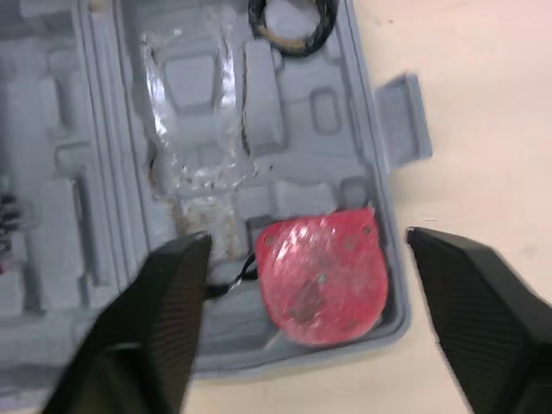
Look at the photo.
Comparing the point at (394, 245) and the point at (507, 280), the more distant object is the point at (394, 245).
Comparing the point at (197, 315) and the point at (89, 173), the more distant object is the point at (89, 173).
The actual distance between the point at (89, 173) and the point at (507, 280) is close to 17.2 centimeters.
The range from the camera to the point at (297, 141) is 17.2 centimeters.
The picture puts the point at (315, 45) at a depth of 17.3 centimeters.
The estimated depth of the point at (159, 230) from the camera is 16.7 centimeters.
